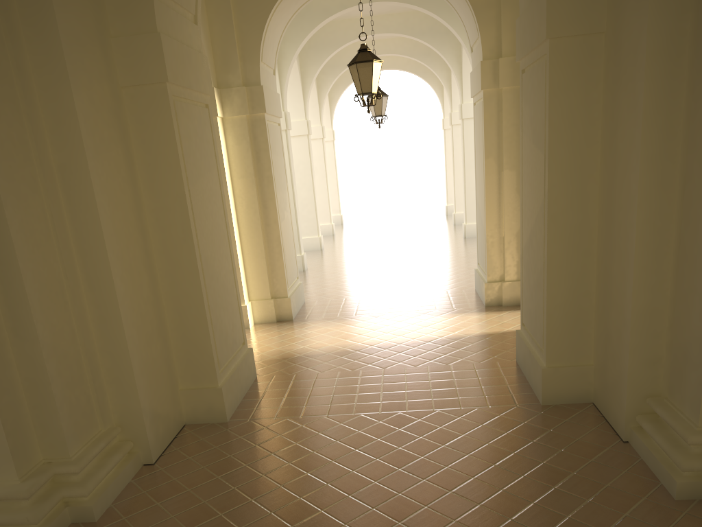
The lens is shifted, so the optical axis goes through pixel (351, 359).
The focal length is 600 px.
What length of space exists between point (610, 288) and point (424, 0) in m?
11.3

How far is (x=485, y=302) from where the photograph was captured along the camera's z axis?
10.7 meters

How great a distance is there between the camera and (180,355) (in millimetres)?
6693

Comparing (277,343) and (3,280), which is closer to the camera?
(3,280)

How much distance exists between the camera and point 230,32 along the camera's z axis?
378 inches

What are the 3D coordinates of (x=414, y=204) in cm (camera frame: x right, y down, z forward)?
(361, -882, 3413)

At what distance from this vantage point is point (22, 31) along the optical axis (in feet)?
15.8

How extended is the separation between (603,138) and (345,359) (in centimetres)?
441

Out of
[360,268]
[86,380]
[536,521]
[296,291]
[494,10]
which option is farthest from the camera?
[360,268]

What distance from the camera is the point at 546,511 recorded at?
15.2ft

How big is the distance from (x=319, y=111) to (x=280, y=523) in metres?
20.0

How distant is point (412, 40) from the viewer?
21.0m

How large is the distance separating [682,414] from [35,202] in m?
5.54

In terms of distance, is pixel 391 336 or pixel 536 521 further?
pixel 391 336

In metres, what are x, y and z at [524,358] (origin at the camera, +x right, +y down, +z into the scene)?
(2.12, -0.01, 7.35)

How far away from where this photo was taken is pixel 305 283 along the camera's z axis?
47.2 ft

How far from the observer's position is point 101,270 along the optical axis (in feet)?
17.7

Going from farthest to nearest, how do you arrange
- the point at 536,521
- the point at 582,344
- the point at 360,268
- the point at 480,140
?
the point at 360,268 > the point at 480,140 > the point at 582,344 > the point at 536,521

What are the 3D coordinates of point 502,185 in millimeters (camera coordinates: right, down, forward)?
(2560, -2927, 10123)

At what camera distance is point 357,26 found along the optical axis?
1760 cm

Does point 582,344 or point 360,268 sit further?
point 360,268

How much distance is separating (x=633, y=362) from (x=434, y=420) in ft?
6.66

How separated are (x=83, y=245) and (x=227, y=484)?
2.50m
